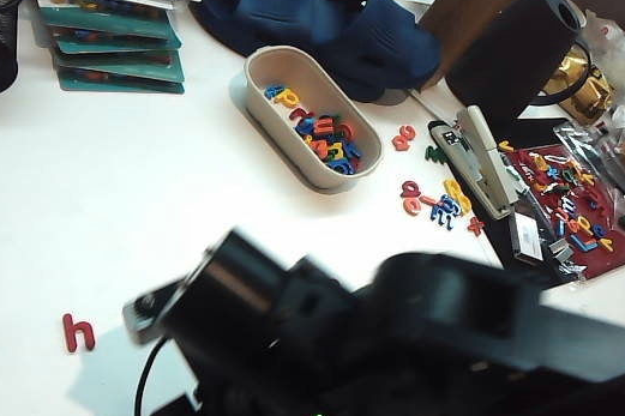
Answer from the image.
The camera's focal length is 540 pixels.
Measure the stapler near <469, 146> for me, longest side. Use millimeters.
139
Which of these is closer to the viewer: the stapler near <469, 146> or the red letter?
red letter
